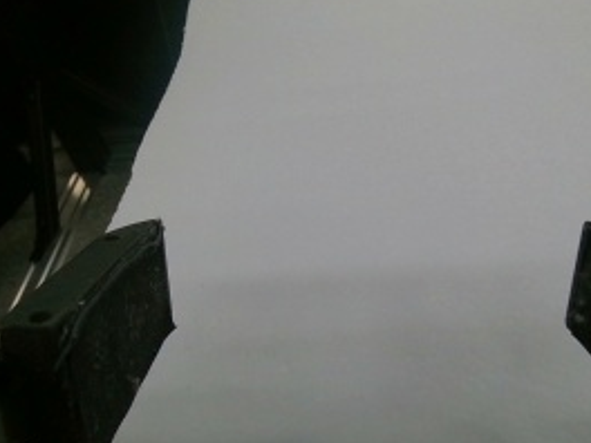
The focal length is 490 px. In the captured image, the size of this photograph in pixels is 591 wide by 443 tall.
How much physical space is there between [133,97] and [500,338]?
4.636 feet

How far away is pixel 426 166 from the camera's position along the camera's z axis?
0.205 m

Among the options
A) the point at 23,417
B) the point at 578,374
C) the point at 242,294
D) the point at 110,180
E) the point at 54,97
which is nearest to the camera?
the point at 23,417

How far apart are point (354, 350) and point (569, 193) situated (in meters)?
0.106

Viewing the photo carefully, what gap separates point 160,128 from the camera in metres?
0.255

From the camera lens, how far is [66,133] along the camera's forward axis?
132.3 centimetres

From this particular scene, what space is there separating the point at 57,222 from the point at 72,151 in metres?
0.203

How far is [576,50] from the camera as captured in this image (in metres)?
0.252

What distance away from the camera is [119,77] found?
1.354 meters

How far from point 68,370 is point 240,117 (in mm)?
202

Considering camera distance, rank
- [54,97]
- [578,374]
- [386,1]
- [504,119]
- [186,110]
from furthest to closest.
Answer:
[54,97], [386,1], [186,110], [504,119], [578,374]

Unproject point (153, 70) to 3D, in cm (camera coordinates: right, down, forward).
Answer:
(-38.2, -40.7, 134.5)

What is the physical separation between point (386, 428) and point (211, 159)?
147mm

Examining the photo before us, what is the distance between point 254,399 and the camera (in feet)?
0.471

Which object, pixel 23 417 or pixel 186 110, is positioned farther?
pixel 186 110

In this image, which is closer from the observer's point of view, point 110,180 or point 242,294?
point 242,294

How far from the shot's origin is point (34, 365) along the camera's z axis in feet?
0.208

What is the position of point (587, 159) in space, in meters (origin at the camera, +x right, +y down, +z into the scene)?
(0.119, -0.025, 0.192)

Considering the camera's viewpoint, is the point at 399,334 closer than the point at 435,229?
Yes

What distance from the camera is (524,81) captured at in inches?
9.42

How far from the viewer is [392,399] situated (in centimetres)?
13.6

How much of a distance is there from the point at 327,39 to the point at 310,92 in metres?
0.058

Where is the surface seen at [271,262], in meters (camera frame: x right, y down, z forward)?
(-0.008, 0.015, 0.181)
